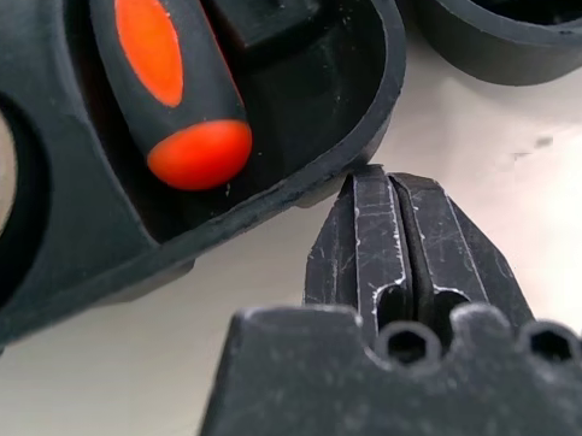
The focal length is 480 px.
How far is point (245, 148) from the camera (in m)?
0.098
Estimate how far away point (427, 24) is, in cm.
12.0
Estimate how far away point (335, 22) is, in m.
0.119
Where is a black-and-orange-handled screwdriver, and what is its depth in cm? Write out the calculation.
Location: (174, 88)
Edge pixels: (99, 49), (201, 6)
Apparent span = √((201 - 99)² + (49 - 6)²) = 111 px
True span ≈ 2.3 cm
Depth = focal length × true span / apparent span = 480 × 2.3 / 111 = 9.9 cm
